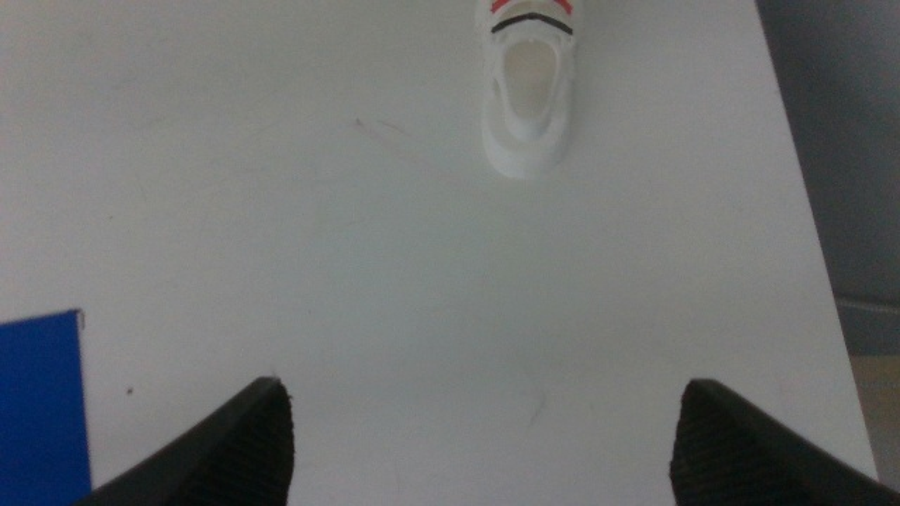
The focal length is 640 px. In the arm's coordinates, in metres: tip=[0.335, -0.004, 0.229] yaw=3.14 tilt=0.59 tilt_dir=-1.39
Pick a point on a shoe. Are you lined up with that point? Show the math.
Shoe: pixel (530, 85)
Spot straight below the gripper: (513, 406)
Gap right in the picture ≈ 0.013 m
Gap up in the picture ≈ 0.174 m
Picture right, in the arm's axes = (cos(yaw), sin(yaw)) = (cos(3.14), sin(3.14)) = (-1.000, 0.002)
Picture up, in the arm's axes = (-sin(yaw), cos(yaw)) = (-0.002, -1.000)
Move = gap right * picture right + gap up * picture up = 0.013 * (-1.000, 0.002) + 0.174 * (-0.002, -1.000) = (-0.013, -0.174) m
New position = tip + move = (0.335, -0.004) + (-0.013, -0.174) = (0.322, -0.178) m
Distance to move = sqrt((-0.013)^2 + (-0.174)^2) = 0.174 m
Lined up (within 0.02 m)? 0.174 >= 0.02, so no
